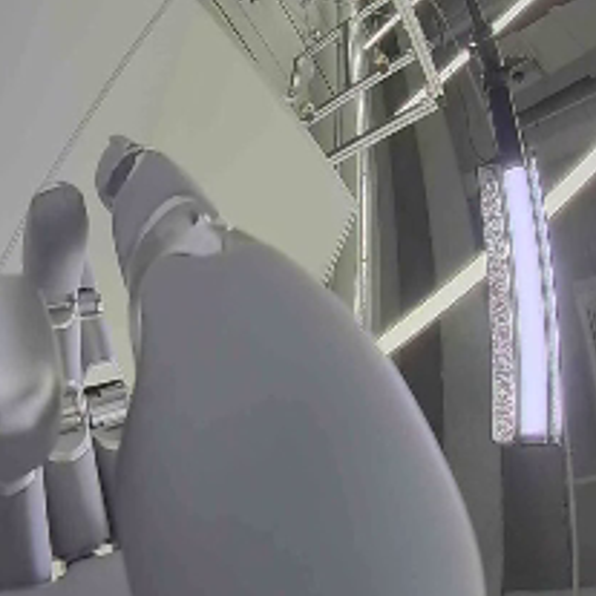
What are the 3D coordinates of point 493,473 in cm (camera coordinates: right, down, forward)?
(116.8, 77.3, 209.9)

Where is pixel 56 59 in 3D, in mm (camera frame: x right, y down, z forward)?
(-624, -544, 847)

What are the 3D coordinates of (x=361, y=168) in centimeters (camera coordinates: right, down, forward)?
(45.5, -70.5, 268.5)

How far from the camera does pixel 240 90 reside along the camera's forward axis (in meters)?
1.291

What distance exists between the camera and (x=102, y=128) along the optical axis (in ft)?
3.154

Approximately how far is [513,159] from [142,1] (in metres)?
1.053

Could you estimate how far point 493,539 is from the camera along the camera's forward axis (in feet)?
6.398

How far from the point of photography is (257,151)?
1.371 m

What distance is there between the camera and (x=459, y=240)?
2640mm

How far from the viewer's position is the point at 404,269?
9.361 feet

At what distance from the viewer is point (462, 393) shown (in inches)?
95.10

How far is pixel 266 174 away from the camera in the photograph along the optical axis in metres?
1.408

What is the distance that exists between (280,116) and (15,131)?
0.934 metres

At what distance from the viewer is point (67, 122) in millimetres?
892
